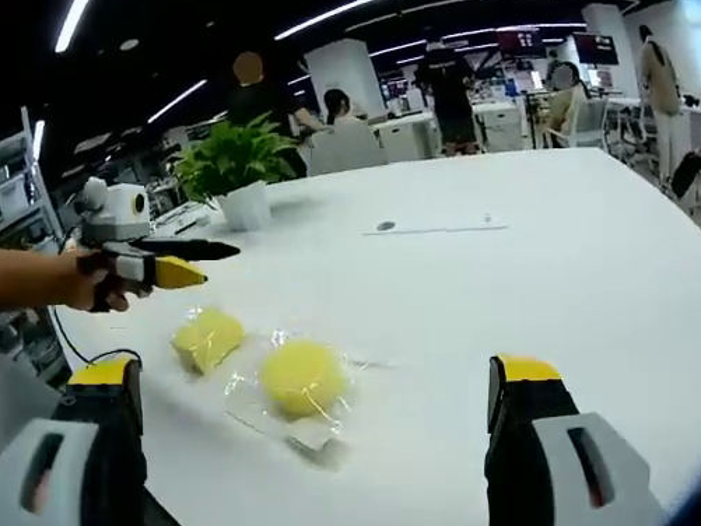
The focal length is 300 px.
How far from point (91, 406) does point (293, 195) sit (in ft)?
3.49

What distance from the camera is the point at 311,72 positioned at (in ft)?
15.01

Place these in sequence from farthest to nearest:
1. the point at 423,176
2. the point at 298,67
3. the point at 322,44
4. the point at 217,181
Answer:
the point at 298,67 > the point at 322,44 > the point at 423,176 > the point at 217,181

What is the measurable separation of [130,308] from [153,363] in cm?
27.6

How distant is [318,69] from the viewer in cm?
451.6

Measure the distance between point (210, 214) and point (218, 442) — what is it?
1.11 meters

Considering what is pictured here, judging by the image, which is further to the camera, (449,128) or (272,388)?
(449,128)

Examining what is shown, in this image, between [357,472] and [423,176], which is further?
[423,176]

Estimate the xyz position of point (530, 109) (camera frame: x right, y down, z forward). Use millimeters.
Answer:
(2051, -1585, 2472)

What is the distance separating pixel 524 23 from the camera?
327.9cm

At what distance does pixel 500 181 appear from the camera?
0.68 metres

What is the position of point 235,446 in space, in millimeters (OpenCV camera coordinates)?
(-104, 184, 232)

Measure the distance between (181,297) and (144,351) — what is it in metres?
0.17

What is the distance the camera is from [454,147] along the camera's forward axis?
97.83 inches

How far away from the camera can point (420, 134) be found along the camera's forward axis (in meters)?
2.97

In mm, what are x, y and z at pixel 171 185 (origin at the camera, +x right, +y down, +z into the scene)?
(-3403, -1441, 4740)

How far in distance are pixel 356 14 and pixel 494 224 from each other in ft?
16.19

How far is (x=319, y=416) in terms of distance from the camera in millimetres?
252

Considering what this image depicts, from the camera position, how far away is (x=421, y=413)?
235 millimetres

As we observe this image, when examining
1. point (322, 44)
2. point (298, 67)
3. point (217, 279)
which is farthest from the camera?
point (298, 67)

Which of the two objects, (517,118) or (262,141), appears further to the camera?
(517,118)

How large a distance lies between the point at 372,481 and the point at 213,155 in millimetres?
787

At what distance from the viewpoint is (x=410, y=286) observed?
1.352ft
